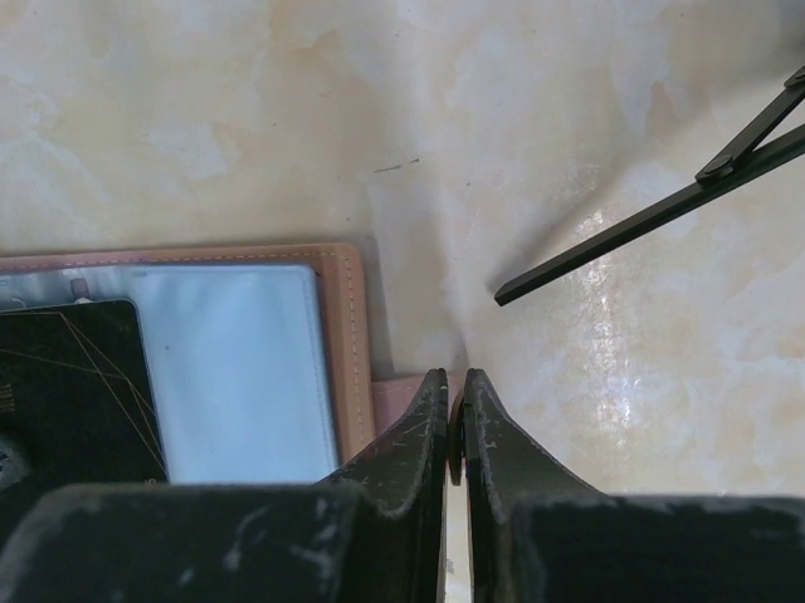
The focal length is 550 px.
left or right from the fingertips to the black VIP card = left
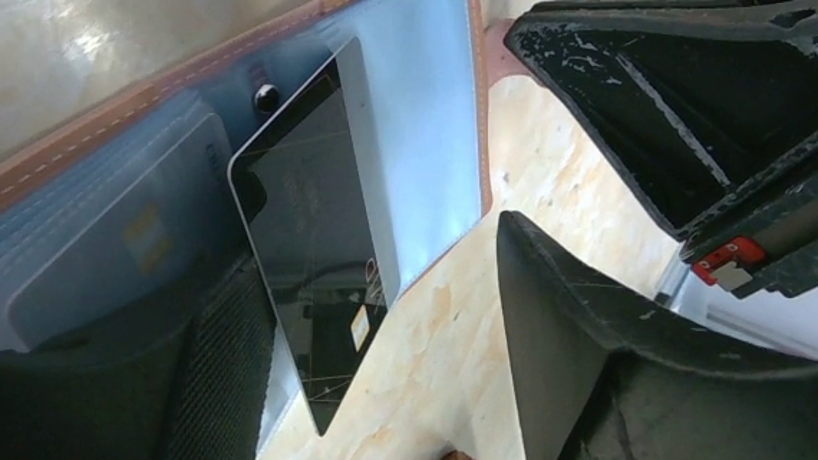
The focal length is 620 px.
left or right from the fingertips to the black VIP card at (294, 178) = left
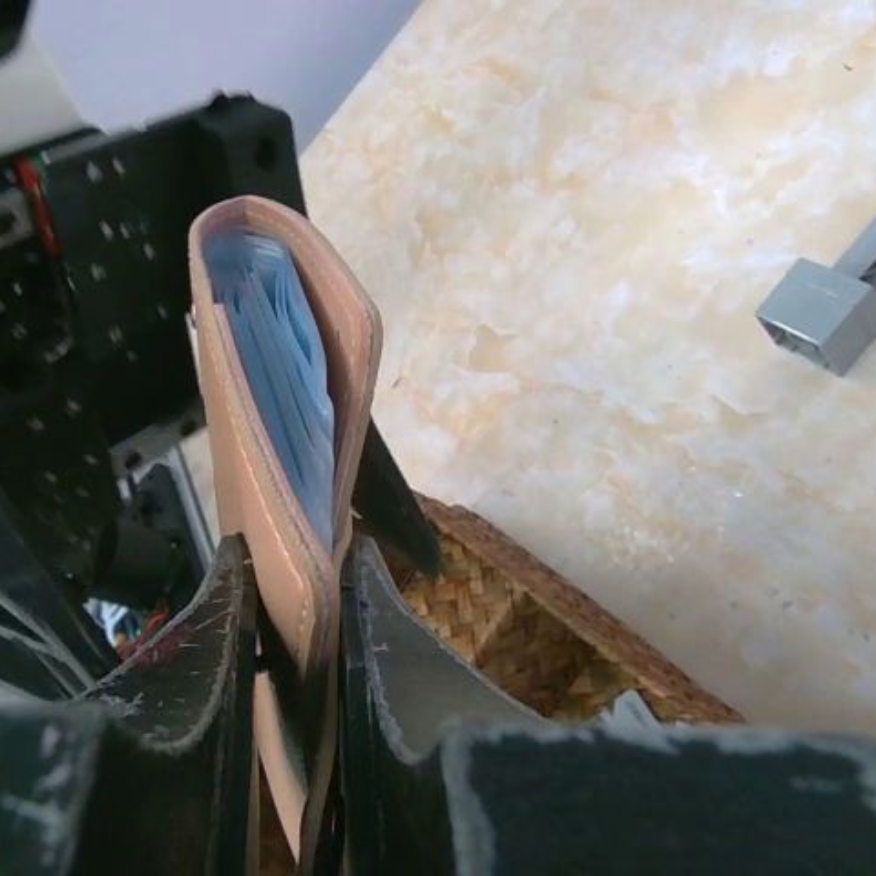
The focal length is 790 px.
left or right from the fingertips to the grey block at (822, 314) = right
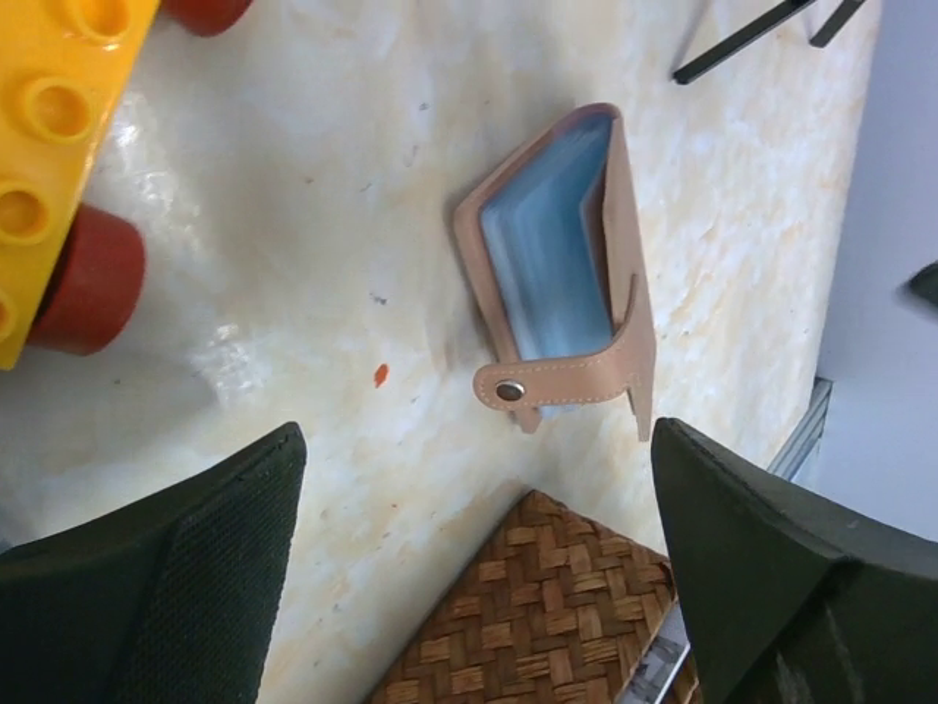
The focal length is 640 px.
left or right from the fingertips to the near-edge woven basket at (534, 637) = right
